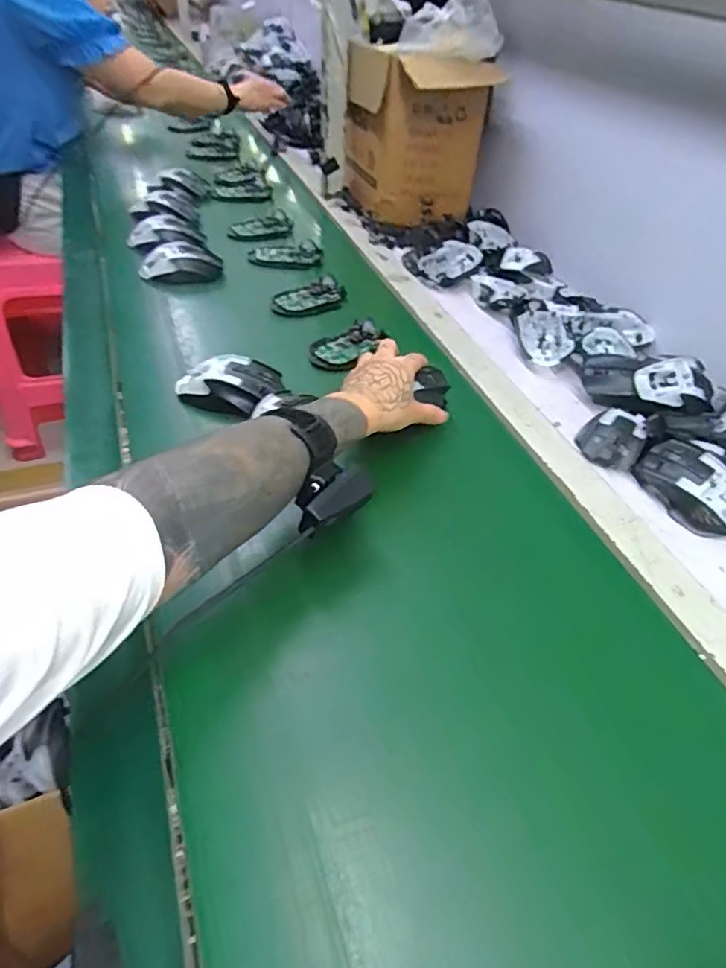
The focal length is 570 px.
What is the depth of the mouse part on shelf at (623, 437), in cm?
64.3
